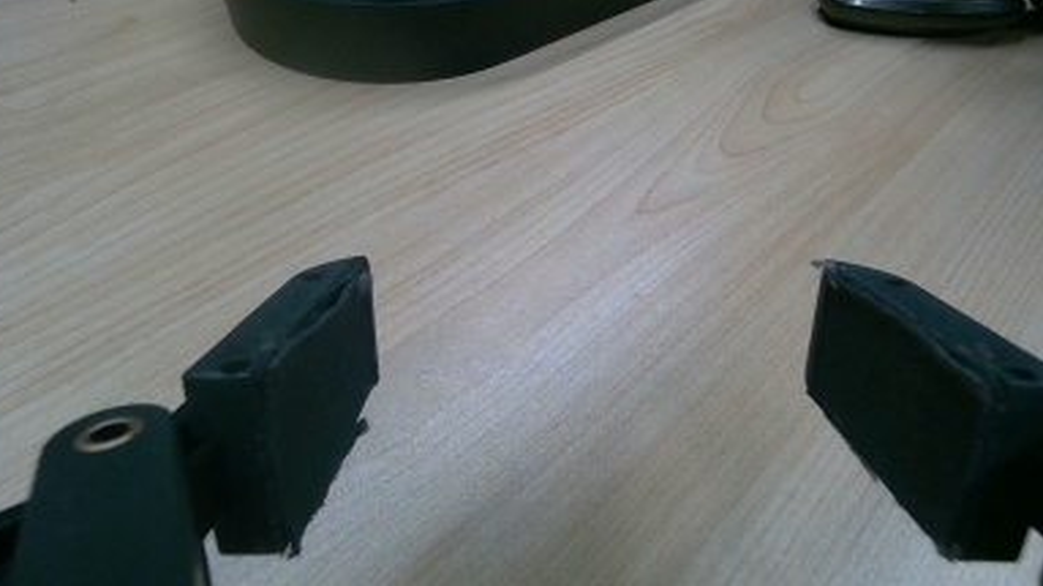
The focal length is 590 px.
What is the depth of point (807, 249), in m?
0.179
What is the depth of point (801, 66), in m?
0.251
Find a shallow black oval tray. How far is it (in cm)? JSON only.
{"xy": [360, 6], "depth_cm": 20.7}
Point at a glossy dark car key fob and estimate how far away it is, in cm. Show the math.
Position in the image: (891, 1)
Endpoints: (821, 1), (1022, 1)
Apparent size = 1022 − 821 = 201 px
Physical size ≈ 8.6 cm
Distance = focal length × physical size ÷ apparent size = 590 × 8.6 ÷ 201 = 25.2 cm
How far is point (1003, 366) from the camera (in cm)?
6.3
